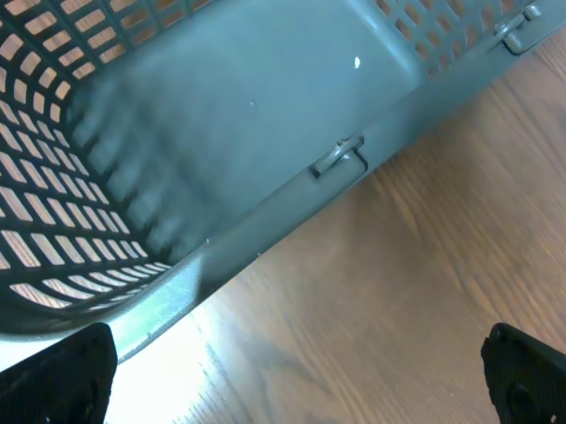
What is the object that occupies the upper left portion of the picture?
A plastic basket

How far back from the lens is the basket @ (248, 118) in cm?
Looks like 44.5 cm.

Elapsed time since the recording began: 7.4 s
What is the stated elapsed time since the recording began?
The stated elapsed time is 7.4 seconds.

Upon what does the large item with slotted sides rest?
A brown wooden surface

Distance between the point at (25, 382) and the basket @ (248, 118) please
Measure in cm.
Around 40.1 cm, point to point.

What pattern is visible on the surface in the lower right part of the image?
The surface displays a streaked wood-grain pattern.

